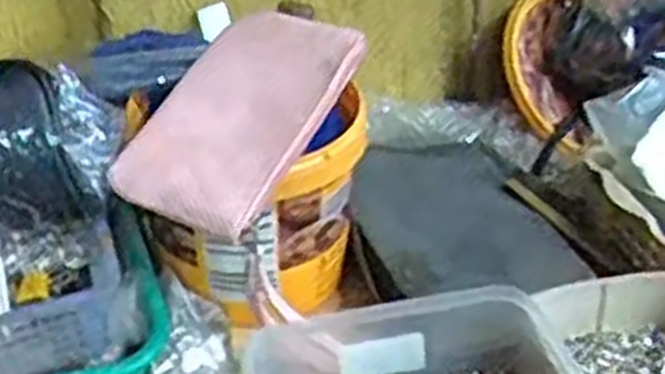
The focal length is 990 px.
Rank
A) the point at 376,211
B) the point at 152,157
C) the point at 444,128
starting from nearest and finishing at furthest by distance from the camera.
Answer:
the point at 152,157 → the point at 376,211 → the point at 444,128

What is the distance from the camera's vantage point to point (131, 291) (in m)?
0.686

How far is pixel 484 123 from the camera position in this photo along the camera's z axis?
0.908m

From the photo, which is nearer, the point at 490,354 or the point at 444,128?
the point at 490,354

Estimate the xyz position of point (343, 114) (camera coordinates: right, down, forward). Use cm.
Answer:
(0.8, -5.6, 76.7)

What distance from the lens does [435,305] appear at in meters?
0.670

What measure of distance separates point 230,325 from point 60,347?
14.0cm

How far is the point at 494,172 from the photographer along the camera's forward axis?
866 millimetres

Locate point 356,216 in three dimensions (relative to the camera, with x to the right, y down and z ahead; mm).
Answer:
(19, 23, 798)

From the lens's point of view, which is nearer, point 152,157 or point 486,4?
point 152,157

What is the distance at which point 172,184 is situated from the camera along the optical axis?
0.658 metres

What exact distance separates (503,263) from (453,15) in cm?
26.5

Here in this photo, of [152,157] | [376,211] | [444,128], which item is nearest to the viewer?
[152,157]

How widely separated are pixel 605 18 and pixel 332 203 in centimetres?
33.4

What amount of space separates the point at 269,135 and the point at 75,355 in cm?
20.0

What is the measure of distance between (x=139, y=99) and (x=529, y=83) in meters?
0.362

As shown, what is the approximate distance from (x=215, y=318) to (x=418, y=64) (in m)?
0.325

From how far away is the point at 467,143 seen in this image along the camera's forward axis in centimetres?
87.9

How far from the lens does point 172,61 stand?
75.7 cm

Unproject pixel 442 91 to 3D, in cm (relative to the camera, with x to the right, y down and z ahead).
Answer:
(10.1, -8.8, 92.7)

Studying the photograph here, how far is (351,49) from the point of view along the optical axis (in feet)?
2.398

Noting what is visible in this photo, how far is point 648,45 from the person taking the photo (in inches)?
34.72

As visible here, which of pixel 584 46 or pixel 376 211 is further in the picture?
pixel 584 46
